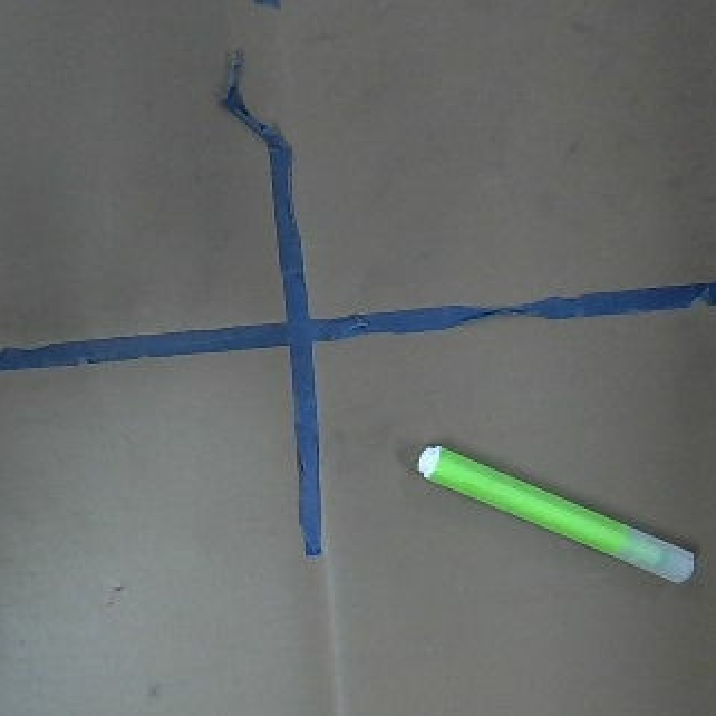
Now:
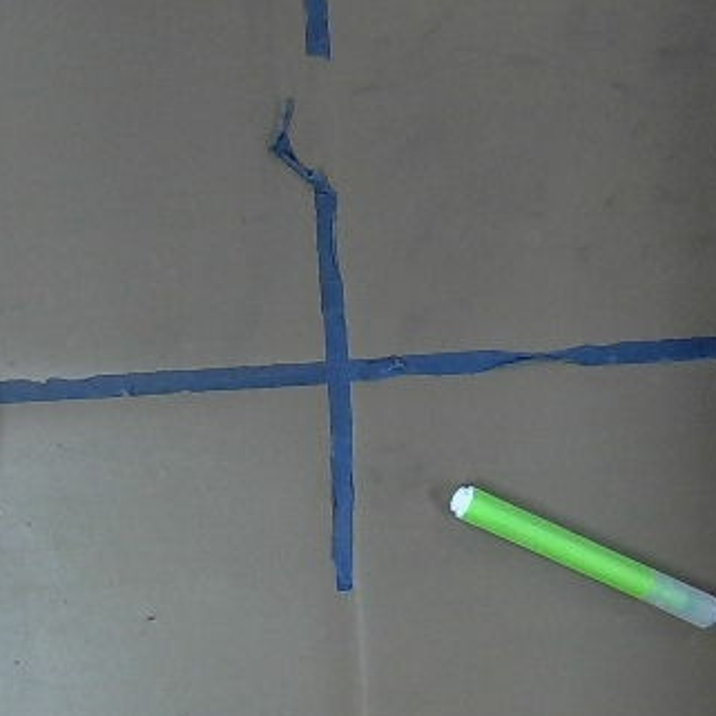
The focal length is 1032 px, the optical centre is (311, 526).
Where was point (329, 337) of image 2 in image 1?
[288, 297]
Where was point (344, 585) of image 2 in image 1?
[313, 550]
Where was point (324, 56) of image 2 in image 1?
[273, 5]
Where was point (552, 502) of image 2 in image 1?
[521, 460]
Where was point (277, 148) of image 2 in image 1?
[228, 102]
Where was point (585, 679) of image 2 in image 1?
[560, 638]
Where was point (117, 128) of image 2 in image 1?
[62, 86]
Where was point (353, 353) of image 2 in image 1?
[314, 313]
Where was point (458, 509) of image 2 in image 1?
[425, 470]
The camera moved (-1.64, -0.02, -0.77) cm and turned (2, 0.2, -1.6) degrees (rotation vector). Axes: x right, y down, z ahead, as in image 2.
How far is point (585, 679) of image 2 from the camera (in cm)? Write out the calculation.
Same point in image 1: (560, 638)
Lens distortion: small
Corrected for the turn = (560, 638) rotated by (-2, -0.2, 1.6) degrees = (554, 681)
Disparity in x = 554 - 585 = -31 px
Pixels from centre = 554 - 311 = 243 px
Depth = (focal length * move right - pixels from centre * move ahead) / disparity = (1032 * (-1.64) - 243 * (-0.77)) / (-31) = (-1692.48 - (-187.11)) / (-31) = -1505.37 / (-31) = 48.6 cm
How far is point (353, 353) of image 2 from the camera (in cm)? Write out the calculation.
Same point in image 1: (314, 313)
Lens distortion: small
Corrected for the turn = (314, 313) rotated by (-2, -0.2, 1.6) degrees = (316, 350)
Disparity in x = 316 - 353 = -37 px
Pixels from centre = 316 - 311 = 5 px
Depth = (focal length * move right - pixels from centre * move ahead) / disparity = (1032 * (-1.64) - 5 * (-0.77)) / (-37) = (-1692.48 - (-3.85)) / (-37) = -1688.63 / (-37) = 45.6 cm
